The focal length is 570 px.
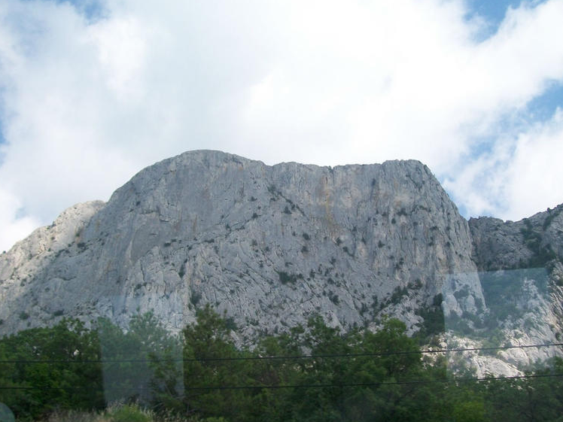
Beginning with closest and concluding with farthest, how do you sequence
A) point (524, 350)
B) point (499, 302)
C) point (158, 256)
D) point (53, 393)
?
point (53, 393) < point (524, 350) < point (499, 302) < point (158, 256)

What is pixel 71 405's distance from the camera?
1014 inches

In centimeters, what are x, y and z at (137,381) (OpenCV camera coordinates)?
(-661, 780, 2562)

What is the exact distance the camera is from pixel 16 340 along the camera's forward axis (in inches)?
1480

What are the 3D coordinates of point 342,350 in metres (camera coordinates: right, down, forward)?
(2.32, 5.35, 21.56)

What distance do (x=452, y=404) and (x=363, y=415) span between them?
3512mm

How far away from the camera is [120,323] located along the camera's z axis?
204ft

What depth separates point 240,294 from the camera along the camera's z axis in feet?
229

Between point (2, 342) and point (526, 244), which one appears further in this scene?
point (526, 244)

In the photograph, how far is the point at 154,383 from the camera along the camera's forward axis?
25175mm

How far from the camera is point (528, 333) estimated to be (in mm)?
57976

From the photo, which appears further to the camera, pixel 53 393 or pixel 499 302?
pixel 499 302

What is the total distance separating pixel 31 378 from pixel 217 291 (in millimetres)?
42163

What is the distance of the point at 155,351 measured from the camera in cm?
2816

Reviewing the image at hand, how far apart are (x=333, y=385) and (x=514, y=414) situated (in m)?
8.36

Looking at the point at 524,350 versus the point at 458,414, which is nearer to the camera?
the point at 458,414

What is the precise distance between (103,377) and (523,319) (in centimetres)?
4800

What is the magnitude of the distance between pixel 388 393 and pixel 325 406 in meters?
2.46

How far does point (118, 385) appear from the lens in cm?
2545

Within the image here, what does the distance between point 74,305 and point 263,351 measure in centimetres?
5348

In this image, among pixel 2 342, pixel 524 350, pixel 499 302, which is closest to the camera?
pixel 2 342

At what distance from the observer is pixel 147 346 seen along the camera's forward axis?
28.4m

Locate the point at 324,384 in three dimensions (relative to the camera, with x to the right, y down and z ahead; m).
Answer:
(1.52, 6.22, 20.13)
